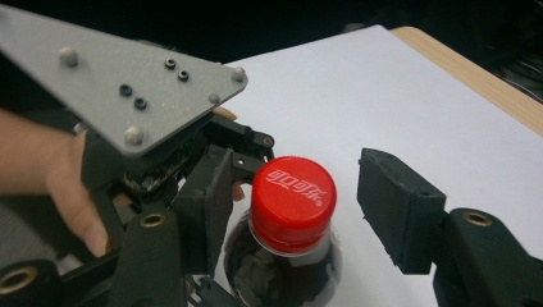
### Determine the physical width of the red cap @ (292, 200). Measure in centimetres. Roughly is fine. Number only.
3

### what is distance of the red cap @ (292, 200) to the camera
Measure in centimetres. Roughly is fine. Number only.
9

